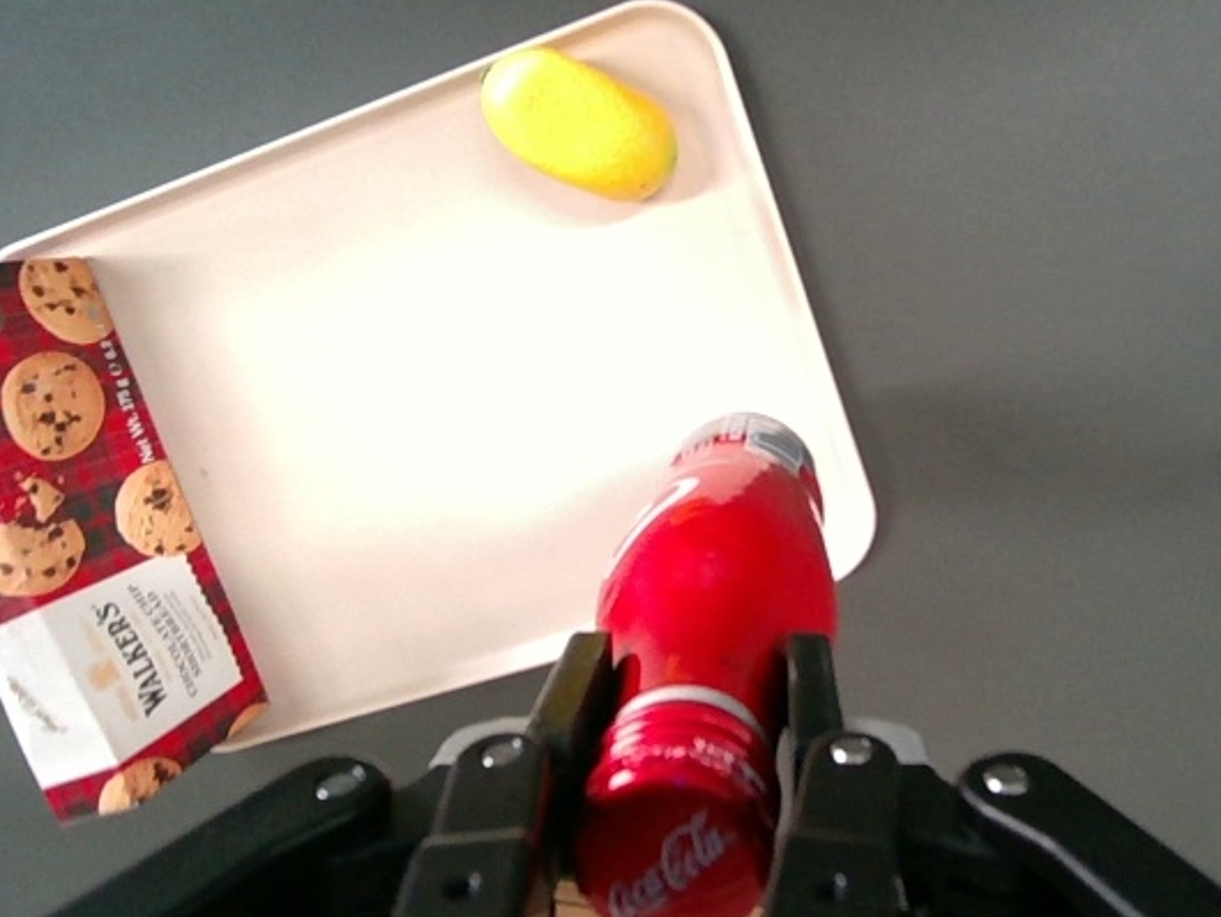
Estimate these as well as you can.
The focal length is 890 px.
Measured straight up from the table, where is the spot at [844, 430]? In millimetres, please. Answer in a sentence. Its height is 0 millimeters.
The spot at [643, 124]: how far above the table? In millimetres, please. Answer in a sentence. Its height is 38 millimeters.
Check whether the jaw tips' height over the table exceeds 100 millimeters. yes
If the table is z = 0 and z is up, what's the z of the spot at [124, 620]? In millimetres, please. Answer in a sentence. It's 48 millimeters up.
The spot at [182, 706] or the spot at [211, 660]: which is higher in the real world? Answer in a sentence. The spot at [182, 706] is higher.
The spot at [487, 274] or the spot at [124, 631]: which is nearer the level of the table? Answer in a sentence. The spot at [487, 274] is lower.
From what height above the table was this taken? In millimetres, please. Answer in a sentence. It's 393 millimeters up.
